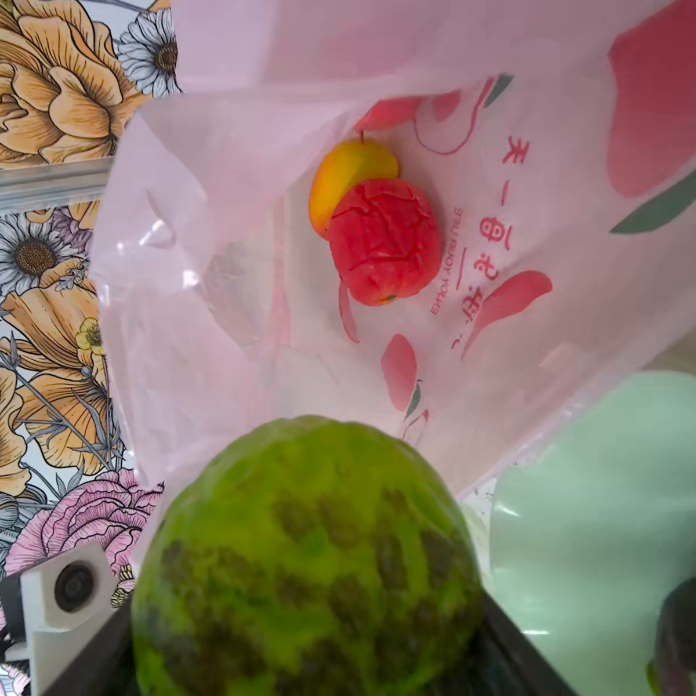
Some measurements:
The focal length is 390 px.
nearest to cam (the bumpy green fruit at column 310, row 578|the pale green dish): bumpy green fruit
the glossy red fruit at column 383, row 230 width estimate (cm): 6.5
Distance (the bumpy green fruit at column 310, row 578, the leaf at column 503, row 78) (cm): 21.7
